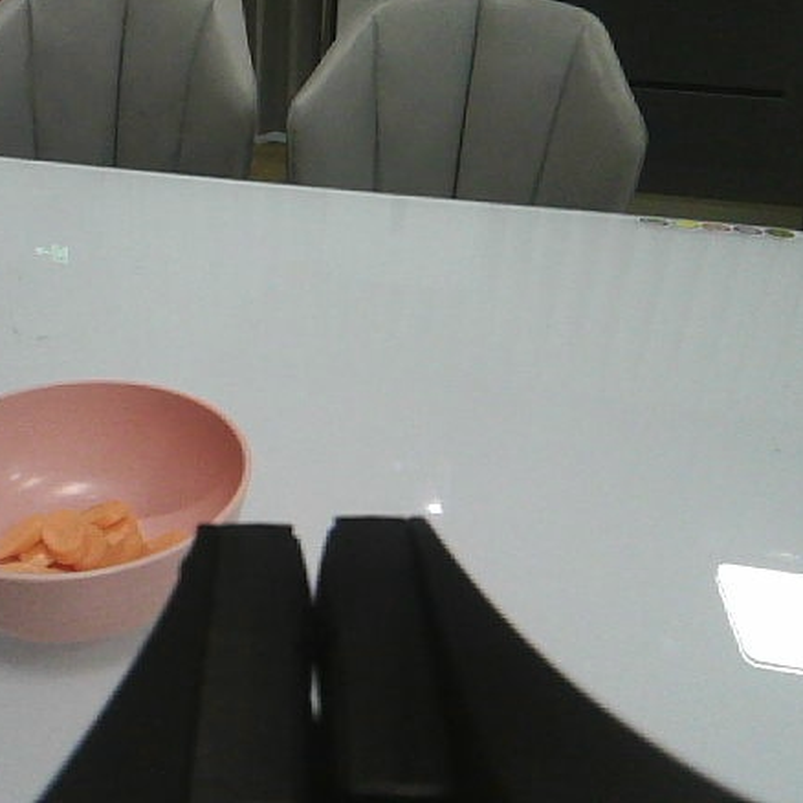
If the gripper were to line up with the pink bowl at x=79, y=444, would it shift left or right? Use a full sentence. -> Relative to the gripper, the pink bowl at x=79, y=444 is on the left.
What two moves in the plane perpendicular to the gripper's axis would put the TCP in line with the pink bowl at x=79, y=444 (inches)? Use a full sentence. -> Aligning the claw with the pink bowl at x=79, y=444 in the tool frame takes 4.0 inches to the left and 4.7 inches down.
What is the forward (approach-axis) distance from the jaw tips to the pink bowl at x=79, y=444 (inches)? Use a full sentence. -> The fingertips would draw even with the pink bowl at x=79, y=444 after a forward move of 10.8 inches.
